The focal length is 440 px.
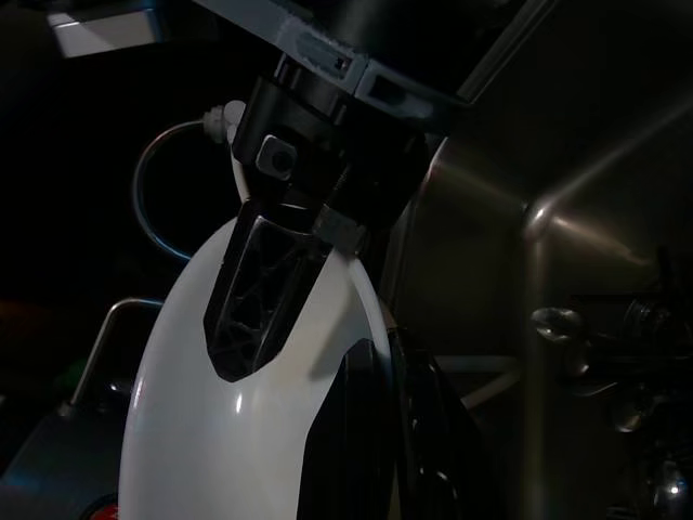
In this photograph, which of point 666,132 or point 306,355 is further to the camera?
point 666,132

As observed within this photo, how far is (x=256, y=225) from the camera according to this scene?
0.374ft

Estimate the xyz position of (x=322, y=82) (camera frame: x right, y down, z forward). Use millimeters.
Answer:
(-7, -41, 102)

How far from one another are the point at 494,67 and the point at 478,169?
4.69 inches

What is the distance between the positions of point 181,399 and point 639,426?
366 millimetres

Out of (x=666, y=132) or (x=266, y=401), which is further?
(x=666, y=132)

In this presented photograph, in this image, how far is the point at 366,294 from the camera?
0.328ft

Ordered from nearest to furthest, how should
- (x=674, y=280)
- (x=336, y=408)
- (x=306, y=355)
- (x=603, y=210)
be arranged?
(x=336, y=408), (x=306, y=355), (x=674, y=280), (x=603, y=210)

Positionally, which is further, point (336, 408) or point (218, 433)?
point (218, 433)

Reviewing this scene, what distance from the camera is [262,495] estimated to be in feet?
0.523

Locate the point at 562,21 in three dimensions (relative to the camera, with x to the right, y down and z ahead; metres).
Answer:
(0.199, -0.227, 0.413)

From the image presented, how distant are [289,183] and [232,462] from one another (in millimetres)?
120

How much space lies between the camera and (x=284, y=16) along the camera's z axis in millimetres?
103

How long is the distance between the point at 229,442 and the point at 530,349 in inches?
15.75

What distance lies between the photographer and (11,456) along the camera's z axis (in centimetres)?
31.0

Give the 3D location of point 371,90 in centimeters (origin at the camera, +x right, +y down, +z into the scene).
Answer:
(0.5, -4.0, 10.4)

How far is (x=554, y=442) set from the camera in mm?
426

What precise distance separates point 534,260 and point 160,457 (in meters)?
0.477

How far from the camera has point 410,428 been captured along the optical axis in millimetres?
71

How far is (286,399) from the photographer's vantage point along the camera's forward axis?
161mm

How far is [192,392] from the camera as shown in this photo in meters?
0.183

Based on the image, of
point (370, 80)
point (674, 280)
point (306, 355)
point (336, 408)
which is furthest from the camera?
point (674, 280)

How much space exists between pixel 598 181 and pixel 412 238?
0.723 ft
